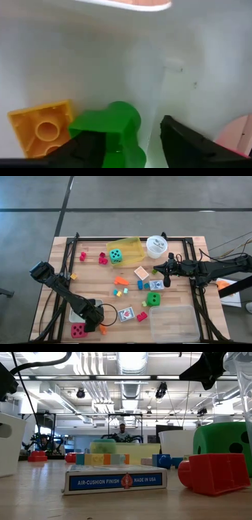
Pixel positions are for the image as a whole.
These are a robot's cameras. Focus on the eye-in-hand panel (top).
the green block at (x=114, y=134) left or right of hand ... Left
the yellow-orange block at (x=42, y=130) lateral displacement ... Left: 5 centimeters
